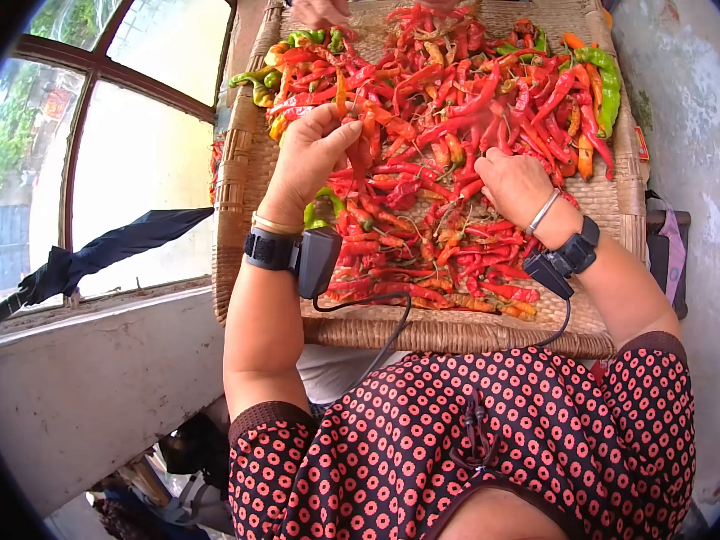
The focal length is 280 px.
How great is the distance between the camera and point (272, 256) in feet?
0.821

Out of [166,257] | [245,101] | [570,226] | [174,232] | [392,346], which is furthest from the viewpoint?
[166,257]

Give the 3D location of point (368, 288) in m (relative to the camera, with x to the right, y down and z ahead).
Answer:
(0.012, 0.026, 0.388)

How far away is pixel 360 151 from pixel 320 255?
112mm

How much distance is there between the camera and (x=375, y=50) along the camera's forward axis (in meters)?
0.367

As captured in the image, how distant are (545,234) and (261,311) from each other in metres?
0.293

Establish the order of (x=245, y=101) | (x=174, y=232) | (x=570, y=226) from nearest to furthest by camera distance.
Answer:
(x=570, y=226) < (x=245, y=101) < (x=174, y=232)

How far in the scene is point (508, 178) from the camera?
0.823 feet

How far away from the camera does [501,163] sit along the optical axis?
258mm

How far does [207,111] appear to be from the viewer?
826 millimetres

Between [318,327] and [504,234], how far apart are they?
0.270 meters

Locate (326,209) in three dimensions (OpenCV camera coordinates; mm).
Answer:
(-51, -90, 408)

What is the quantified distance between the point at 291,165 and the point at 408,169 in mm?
187

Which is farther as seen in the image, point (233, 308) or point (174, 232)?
point (174, 232)

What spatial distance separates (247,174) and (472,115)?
322mm

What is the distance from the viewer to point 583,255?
209 mm

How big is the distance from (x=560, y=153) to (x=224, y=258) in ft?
1.528

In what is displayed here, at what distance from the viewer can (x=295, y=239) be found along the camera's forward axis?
26.1cm

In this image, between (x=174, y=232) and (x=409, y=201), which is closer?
(x=409, y=201)

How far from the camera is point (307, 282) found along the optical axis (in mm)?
266

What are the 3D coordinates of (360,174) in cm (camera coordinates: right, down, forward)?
(0.0, -10.5, 29.2)

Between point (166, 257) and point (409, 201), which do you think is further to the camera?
point (166, 257)

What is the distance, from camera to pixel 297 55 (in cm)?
30.7
